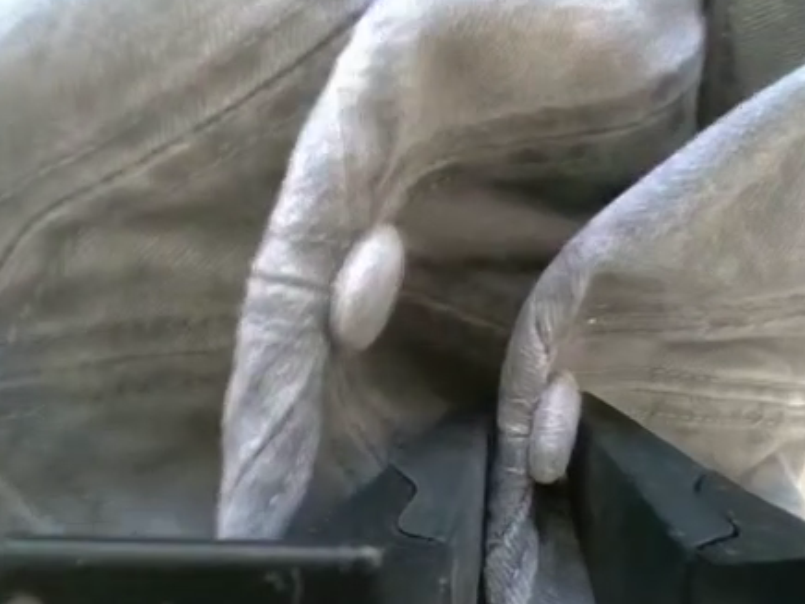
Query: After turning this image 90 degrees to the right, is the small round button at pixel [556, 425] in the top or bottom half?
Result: bottom
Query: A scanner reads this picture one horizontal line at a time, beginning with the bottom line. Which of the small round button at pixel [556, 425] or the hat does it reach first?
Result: the small round button
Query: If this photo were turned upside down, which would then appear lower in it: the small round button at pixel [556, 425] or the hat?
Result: the hat
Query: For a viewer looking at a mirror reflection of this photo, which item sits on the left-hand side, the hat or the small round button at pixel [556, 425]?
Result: the small round button
